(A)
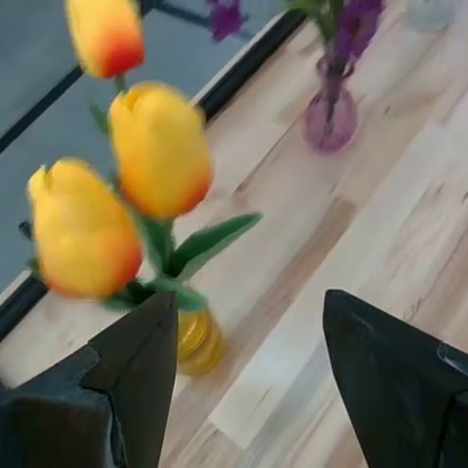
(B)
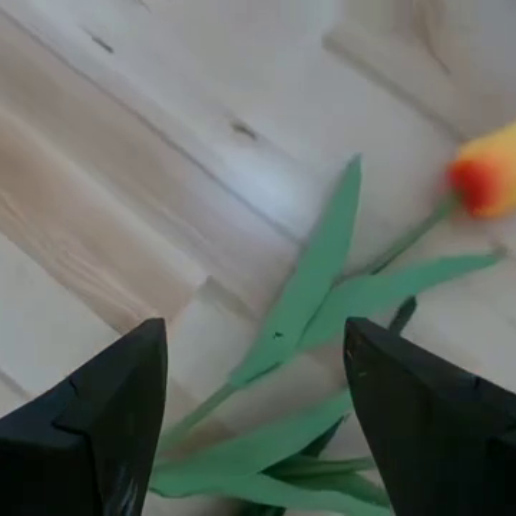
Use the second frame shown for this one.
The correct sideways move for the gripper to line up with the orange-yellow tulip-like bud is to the right.
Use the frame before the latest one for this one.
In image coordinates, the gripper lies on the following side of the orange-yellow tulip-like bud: right.
